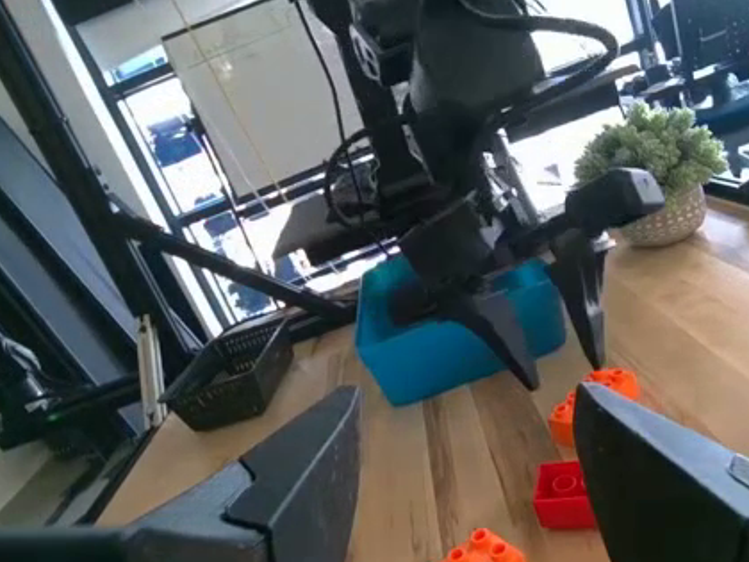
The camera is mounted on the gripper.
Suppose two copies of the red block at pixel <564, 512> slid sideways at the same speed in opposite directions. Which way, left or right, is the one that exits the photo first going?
right

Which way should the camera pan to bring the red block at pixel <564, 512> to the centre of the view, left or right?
right

